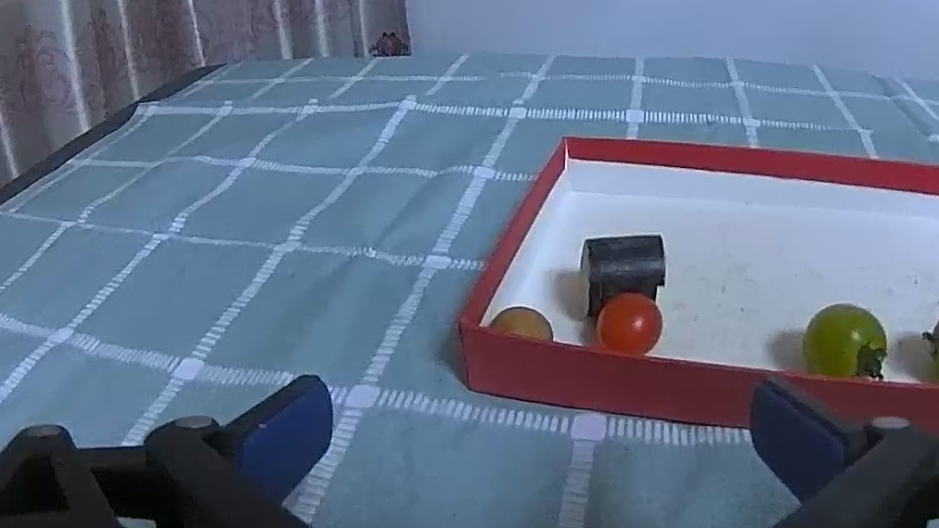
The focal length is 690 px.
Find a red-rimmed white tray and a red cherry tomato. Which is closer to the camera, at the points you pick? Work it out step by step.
Red-rimmed white tray: pixel (770, 234), depth ≈ 36.1 cm
Red cherry tomato: pixel (631, 326), depth ≈ 27.0 cm
Compare the depths: 27.0 < 36.1
Answer: red cherry tomato
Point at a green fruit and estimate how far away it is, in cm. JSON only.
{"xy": [842, 339], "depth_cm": 24.4}
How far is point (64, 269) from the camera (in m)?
0.343
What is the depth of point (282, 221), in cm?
39.3
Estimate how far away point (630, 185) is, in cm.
40.3
